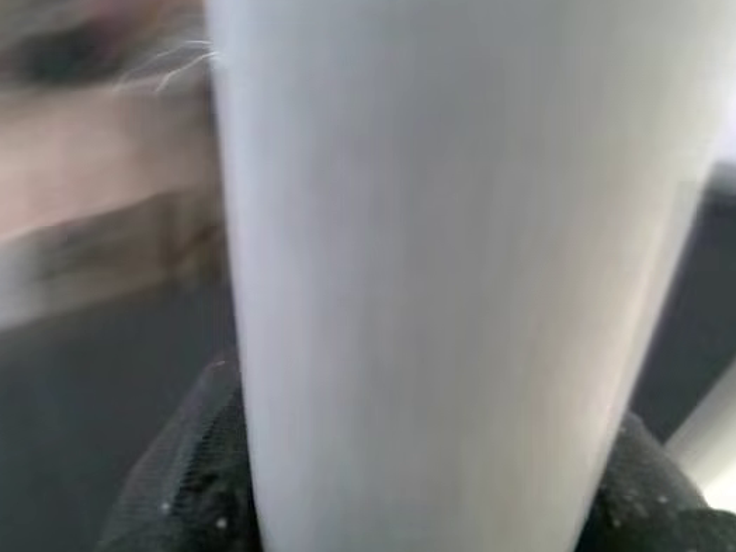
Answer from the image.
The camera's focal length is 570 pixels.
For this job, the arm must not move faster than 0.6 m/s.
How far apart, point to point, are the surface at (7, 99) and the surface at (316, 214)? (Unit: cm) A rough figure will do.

91 centimetres

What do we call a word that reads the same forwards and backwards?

A word that reads the same in both directions is called a palindrome.

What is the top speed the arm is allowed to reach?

The arm may move at up to 0.6 m/s.

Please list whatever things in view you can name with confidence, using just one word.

Gripper

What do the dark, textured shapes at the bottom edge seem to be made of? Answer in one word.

Rubber

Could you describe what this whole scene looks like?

A large, smooth, pale grey object fills the middle of the view, narrowing toward the bottom. Dark, textured gripper fingers show on either side of it at the bottom edge. The background is blurred, with dark grey areas and some brownish and pinkish shapes at the upper left.

